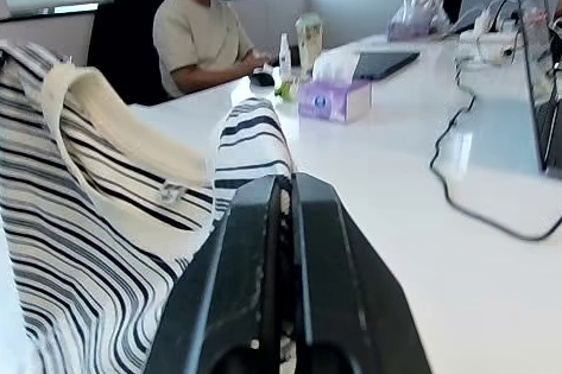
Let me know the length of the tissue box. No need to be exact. 14 centimetres
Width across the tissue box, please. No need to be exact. 7 centimetres
